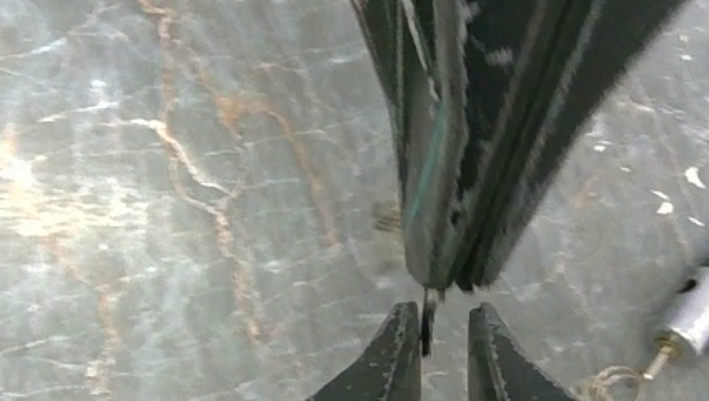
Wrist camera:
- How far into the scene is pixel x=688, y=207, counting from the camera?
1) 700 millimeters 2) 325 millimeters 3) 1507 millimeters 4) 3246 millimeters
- 2)
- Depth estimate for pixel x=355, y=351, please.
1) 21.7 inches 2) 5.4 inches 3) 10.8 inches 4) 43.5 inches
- 3)
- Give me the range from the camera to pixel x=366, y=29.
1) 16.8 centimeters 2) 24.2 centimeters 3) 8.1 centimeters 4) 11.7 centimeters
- 4)
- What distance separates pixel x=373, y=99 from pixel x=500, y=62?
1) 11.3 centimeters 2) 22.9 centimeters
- 2)
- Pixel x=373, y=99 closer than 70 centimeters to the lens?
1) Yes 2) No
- 1)
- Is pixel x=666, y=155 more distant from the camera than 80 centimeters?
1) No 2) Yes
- 1)
